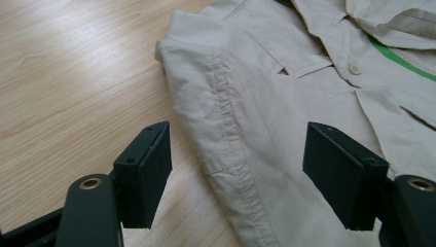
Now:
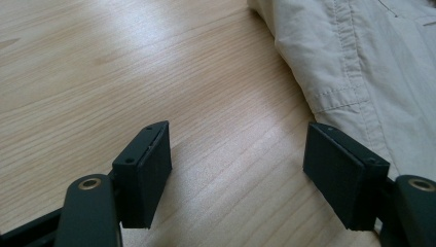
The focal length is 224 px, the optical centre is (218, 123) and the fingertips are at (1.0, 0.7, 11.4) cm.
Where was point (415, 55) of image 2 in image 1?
[293, 107]
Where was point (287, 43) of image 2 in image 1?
[178, 112]
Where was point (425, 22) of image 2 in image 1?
[304, 72]
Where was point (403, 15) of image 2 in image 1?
[290, 67]
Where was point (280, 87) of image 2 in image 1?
[185, 145]
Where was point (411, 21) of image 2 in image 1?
[292, 74]
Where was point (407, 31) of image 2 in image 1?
[287, 86]
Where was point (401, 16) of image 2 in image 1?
[288, 68]
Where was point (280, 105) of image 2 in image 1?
[187, 160]
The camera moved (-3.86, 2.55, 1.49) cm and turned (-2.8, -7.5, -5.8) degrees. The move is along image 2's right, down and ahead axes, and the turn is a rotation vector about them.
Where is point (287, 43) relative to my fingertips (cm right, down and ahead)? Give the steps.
In image 1: (178, 112)
Lens distortion: small
Corrected for the turn = (178, 112) rotated by (2.8, 7.5, 5.8) degrees = (209, 99)
Parallax in x = 209 - 287 = -78 px
Pixels from centre = 209 - 218 = -9 px
Depth = (focal length * move right - pixels from centre * move ahead) / parallax = (224 * (-3.86) - (-9) * 1.49) / (-78) = (-864.64 - (-13.41)) / (-78) = -851.23 / (-78) = 10.9 cm
Right of the camera = (x - centre x) * depth / focal length = (287 - 218) * 10.9 / 224 = 3.4 cm
Down from the camera = (y - centre y) * depth / focal length = (43 - 123) * 10.9 / 224 = -3.9 cm
Offset = (right, down, depth) - fingertips = (3.4, -3.9, 10.9) - (1.0, 0.7, 11.4) = (2.4, -4.6, -0.5) cm
Would closing now pinch that exact spot? no
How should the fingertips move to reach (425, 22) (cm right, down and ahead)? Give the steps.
In image 1: (304, 72)
Lens distortion: small
Corrected for the turn = (304, 72) rotated by (2.8, 7.5, 5.8) degrees = (347, 68)
Parallax in x = 347 - 425 = -78 px
Pixels from centre = 347 - 218 = 129 px
Depth = (focal length * move right - pixels from centre * move ahead) / parallax = (224 * (-3.86) - 129 * 1.49) / (-78) = (-864.64 - 192.21) / (-78) = -1056.85 / (-78) = 13.5 cm
Right of the camera = (x - centre x) * depth / focal length = (425 - 218) * 13.5 / 224 = 12.5 cm
Down from the camera = (y - centre y) * depth / focal length = (22 - 123) * 13.5 / 224 = -6.1 cm
Offset = (right, down, depth) - fingertips = (12.5, -6.1, 13.5) - (1.0, 0.7, 11.4) = (11.5, -6.8, 2.1) cm
Would closing now pinch that exact spot? no
